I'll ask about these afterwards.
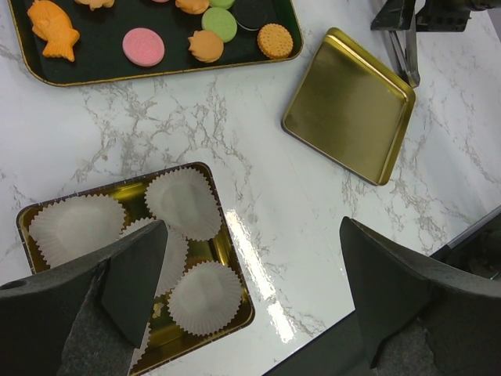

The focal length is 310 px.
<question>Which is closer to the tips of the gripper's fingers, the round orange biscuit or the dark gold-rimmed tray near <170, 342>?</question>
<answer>dark gold-rimmed tray</answer>
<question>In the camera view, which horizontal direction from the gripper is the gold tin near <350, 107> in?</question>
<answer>right</answer>
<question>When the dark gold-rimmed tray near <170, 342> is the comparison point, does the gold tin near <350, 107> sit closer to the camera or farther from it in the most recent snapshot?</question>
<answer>farther</answer>
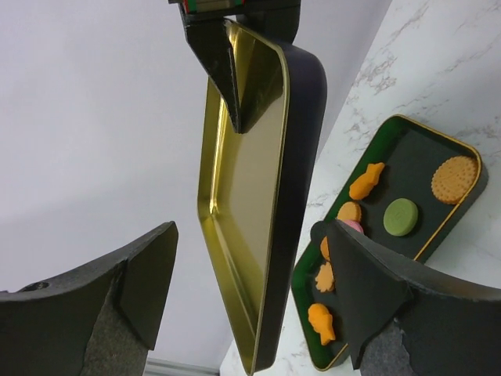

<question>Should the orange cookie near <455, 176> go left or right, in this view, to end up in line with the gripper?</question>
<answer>left</answer>
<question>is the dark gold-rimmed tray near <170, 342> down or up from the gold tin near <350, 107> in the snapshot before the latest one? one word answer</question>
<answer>down</answer>
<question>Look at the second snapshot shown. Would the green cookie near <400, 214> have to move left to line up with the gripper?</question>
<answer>Yes.</answer>
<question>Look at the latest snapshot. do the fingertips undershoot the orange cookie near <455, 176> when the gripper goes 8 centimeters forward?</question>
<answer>Yes.</answer>
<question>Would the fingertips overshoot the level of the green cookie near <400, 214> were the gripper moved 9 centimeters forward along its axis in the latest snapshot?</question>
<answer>No.</answer>
